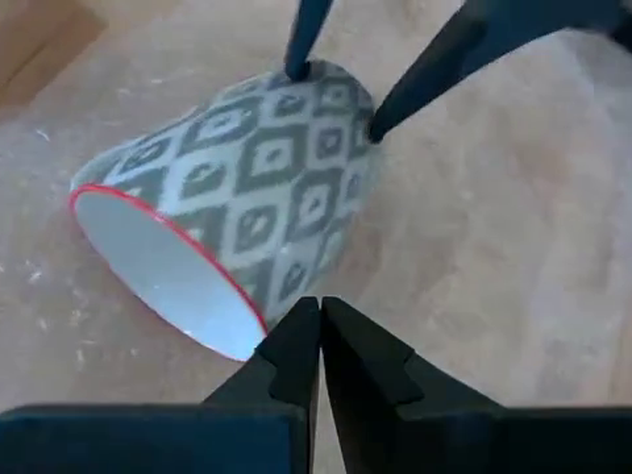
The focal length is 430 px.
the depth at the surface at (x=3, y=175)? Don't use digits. one hundred seventy-two millimetres
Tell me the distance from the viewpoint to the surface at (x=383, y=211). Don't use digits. two hundred thirty-six millimetres
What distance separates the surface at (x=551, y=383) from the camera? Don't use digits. two hundred forty-three millimetres
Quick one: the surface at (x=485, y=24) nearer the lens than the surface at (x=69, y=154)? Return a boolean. true
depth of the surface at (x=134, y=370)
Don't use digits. one hundred seventy-one millimetres
